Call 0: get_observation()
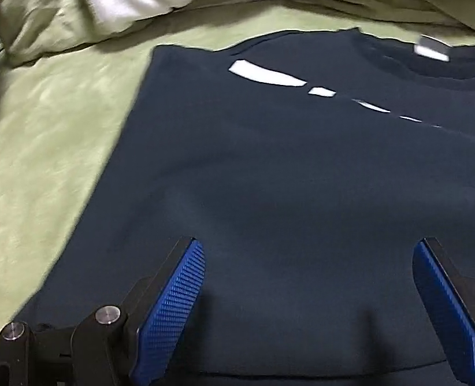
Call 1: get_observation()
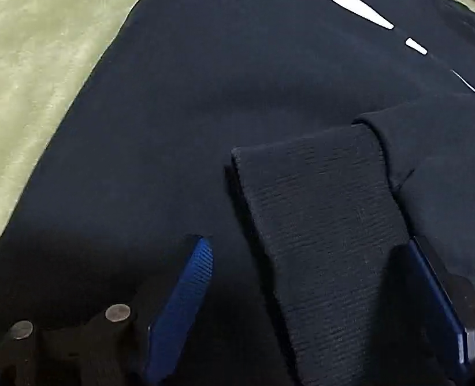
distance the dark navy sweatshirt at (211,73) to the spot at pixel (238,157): 0.04 metres
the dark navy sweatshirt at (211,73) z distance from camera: 0.14 metres
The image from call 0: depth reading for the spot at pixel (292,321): 0.16 metres
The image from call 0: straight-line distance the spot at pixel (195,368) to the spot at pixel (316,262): 0.08 metres
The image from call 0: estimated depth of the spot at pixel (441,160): 0.20 metres
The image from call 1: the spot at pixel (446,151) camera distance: 0.13 metres
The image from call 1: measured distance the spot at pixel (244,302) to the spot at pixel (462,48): 0.23 metres
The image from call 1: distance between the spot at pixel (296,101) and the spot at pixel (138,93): 0.06 metres
